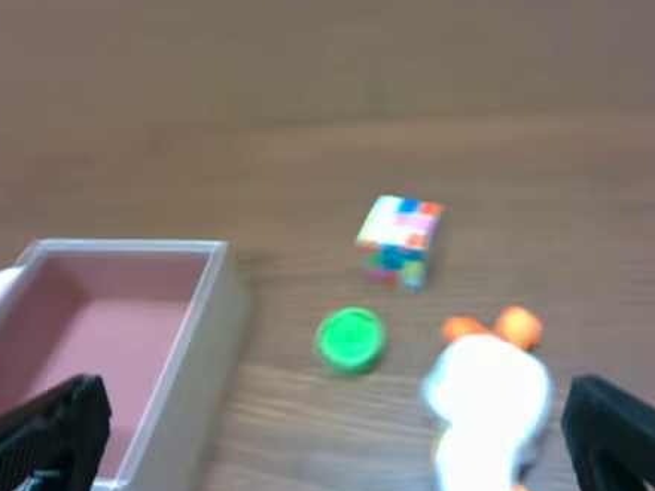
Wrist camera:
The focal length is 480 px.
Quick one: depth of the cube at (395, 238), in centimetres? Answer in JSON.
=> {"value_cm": 42.0}
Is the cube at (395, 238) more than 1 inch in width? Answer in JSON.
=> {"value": true}
